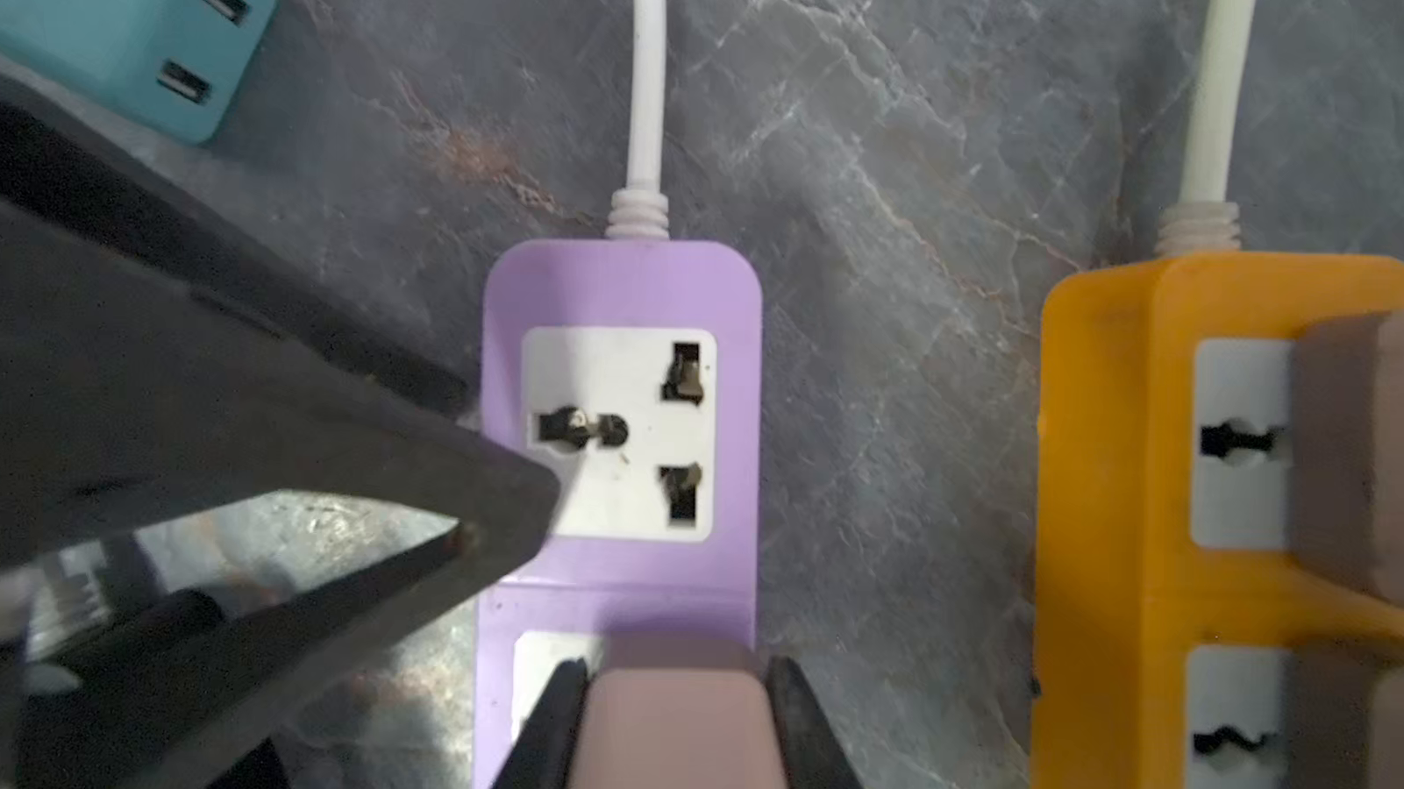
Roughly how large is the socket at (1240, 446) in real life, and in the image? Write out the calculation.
Actual size ~ 3.4 cm
Edges: (1239, 549), (1243, 338)
Apparent size = sqrt((1243 - 1239)**2 + (549 - 338)**2) = 211 px
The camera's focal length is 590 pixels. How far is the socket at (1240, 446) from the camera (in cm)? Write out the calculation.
Distance = focal length * actual size / apparent size = 590 * 3.4 / 211 = 9.5 cm
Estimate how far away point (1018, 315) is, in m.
0.134
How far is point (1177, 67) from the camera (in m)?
0.134
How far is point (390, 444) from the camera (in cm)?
7.0
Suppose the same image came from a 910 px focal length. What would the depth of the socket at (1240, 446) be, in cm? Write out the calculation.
Distance = focal length * actual size / apparent size = 910 * 3.4 / 211 = 14.7 cm
